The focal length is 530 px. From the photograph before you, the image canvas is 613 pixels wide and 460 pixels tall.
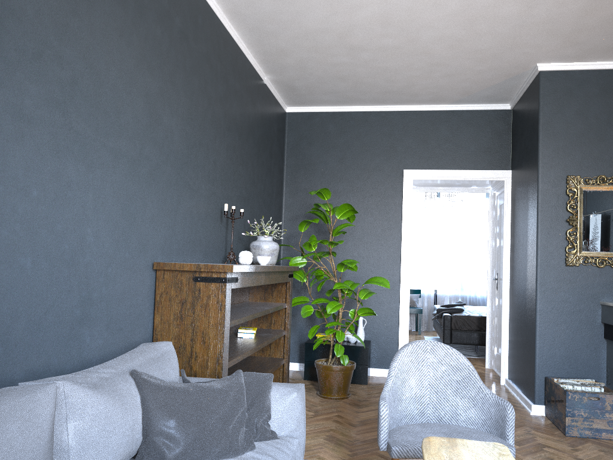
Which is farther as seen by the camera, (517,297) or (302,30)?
(517,297)

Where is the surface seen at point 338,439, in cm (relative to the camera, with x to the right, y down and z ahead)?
(22, 138, 363)

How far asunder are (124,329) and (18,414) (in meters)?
1.20

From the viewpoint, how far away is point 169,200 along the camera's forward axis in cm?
310

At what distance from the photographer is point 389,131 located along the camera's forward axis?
5957mm

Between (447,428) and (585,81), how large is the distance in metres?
3.46

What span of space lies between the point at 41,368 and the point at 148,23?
1.80m

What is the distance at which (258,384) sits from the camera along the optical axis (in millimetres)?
2417

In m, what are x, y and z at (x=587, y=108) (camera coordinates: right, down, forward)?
(2.41, -1.12, 4.54)

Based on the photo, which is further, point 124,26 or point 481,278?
point 481,278

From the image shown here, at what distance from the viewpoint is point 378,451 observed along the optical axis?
3.42m

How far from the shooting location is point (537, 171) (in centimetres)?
460

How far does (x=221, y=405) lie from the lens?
2076 millimetres

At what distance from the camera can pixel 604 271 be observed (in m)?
4.45

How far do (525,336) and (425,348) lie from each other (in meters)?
2.54

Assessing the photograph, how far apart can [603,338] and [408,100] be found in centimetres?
300

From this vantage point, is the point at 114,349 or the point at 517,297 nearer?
the point at 114,349

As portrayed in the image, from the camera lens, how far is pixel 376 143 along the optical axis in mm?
5975

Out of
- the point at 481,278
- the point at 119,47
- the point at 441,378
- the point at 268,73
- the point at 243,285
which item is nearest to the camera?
the point at 119,47

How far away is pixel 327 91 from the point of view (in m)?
5.54

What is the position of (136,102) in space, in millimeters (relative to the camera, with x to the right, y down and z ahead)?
(-860, -691, 2691)

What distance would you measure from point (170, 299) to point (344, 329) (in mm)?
3306

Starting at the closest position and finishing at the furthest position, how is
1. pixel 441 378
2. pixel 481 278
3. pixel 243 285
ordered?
pixel 441 378
pixel 243 285
pixel 481 278
